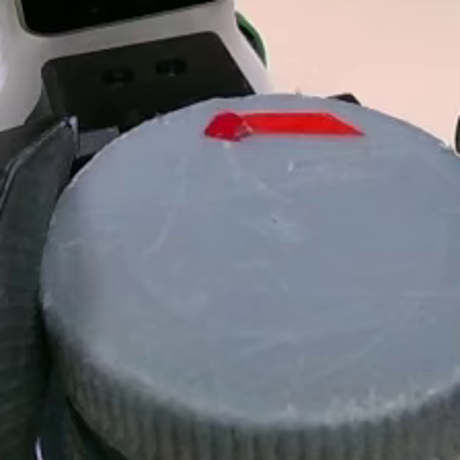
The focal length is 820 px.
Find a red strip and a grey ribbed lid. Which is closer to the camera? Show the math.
Red strip: pixel (228, 126), depth ≈ 9.4 cm
Grey ribbed lid: pixel (288, 319), depth ≈ 7.0 cm
Compare the depths: 7.0 < 9.4
Answer: grey ribbed lid
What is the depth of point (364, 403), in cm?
6.4
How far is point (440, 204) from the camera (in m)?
0.082
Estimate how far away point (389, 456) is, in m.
0.064
